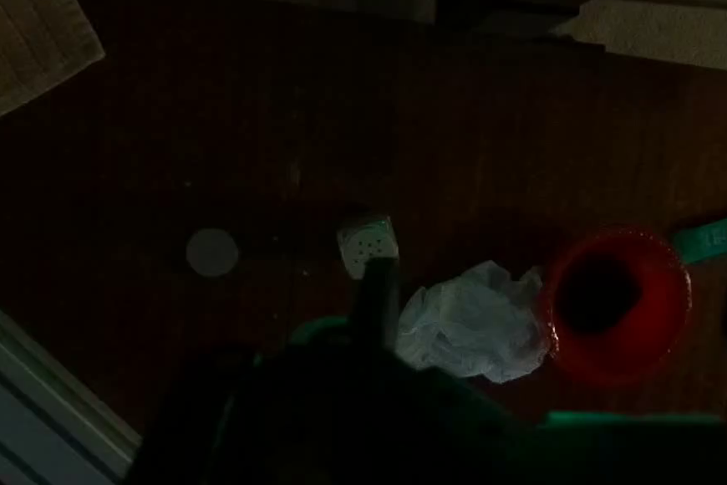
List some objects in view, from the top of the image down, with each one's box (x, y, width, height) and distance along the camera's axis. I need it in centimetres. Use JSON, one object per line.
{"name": "red cup", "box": [538, 227, 153, 160], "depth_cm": 58.5}
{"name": "white round disc", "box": [186, 228, 53, 50], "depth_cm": 52.8}

